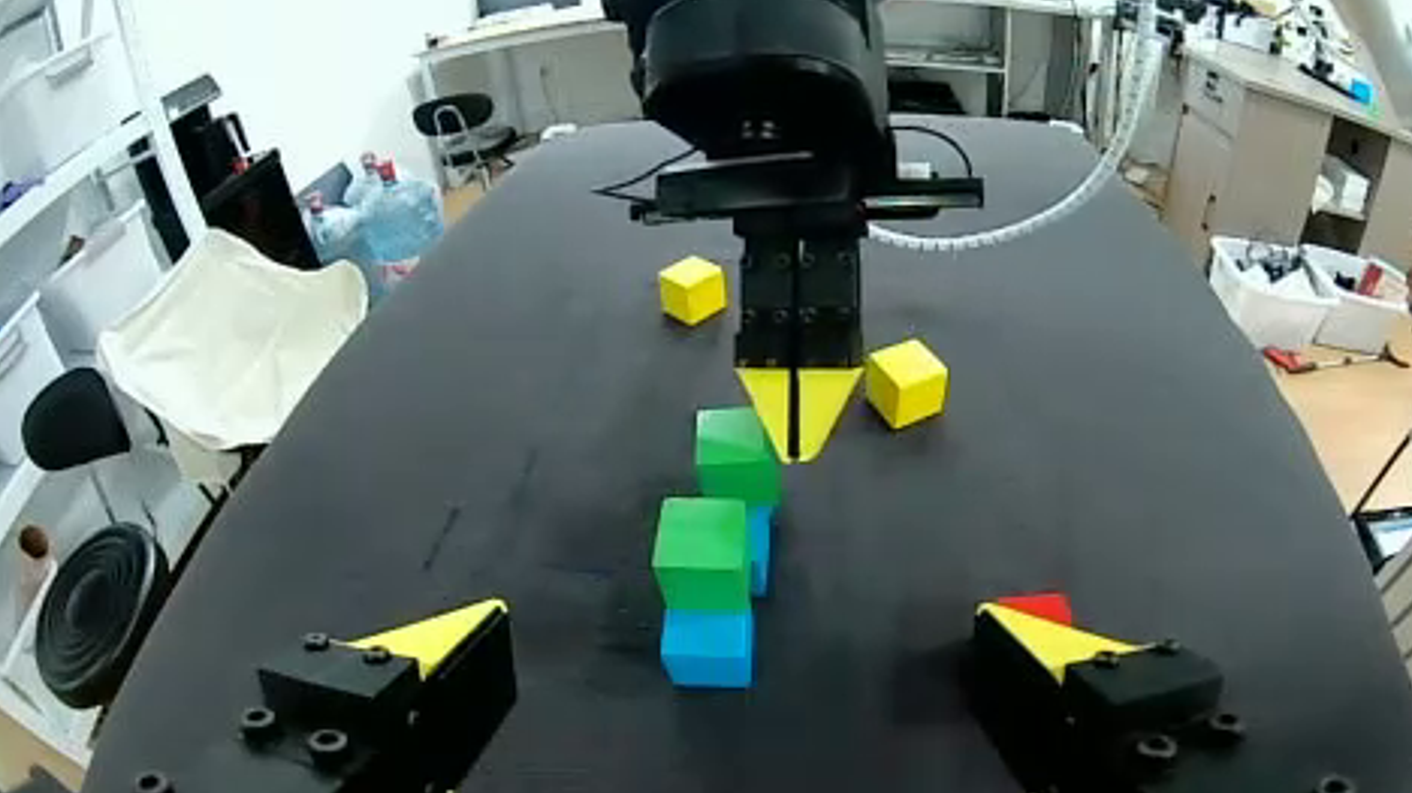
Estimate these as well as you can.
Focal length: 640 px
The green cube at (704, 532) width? 3.2 cm
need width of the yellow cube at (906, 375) 4.1 cm
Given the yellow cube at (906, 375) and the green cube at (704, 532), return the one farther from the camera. the yellow cube
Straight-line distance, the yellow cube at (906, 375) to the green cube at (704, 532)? 14.5 cm
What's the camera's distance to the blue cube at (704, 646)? 21.0 cm
